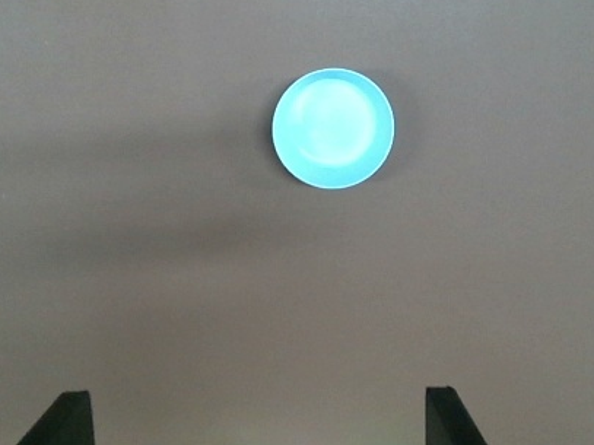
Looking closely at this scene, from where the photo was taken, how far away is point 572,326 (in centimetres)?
65.6

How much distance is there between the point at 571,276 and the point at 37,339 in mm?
628

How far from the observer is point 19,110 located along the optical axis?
23.45 inches

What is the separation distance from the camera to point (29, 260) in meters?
0.651

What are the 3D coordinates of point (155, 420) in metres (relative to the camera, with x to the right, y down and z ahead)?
(-0.177, 0.247, 0.715)

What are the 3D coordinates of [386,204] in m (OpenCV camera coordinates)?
(0.097, -0.020, 0.617)

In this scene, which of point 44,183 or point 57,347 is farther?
point 57,347

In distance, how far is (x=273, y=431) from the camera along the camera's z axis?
715 millimetres

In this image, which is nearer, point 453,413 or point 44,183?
point 453,413

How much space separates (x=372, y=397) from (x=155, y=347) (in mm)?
269

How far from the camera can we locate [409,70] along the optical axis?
1.870ft

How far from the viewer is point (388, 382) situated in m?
0.688

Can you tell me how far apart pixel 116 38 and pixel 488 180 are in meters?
0.418

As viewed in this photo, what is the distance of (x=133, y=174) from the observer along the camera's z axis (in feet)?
2.016

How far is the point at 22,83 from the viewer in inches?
23.07

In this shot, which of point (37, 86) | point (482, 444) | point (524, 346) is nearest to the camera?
point (482, 444)

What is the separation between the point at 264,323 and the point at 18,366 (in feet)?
1.021

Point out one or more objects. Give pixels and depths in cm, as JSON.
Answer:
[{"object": "blue bowl", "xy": [330, 127], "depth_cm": 58.8}]
